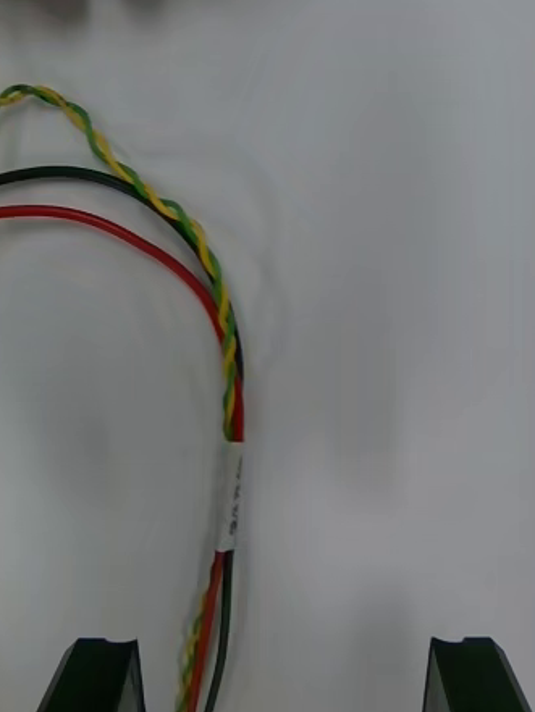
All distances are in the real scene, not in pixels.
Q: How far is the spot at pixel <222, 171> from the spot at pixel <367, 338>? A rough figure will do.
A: 4 centimetres.
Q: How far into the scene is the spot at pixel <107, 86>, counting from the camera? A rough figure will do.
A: 11 centimetres.
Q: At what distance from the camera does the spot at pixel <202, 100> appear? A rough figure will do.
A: 11 centimetres.
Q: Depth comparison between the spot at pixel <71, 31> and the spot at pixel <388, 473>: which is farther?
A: The spot at pixel <388, 473>.
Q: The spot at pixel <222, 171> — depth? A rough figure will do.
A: 11 centimetres.
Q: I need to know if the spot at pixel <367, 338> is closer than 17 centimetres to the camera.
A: Yes.
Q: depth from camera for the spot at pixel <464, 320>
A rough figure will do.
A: 12 centimetres.
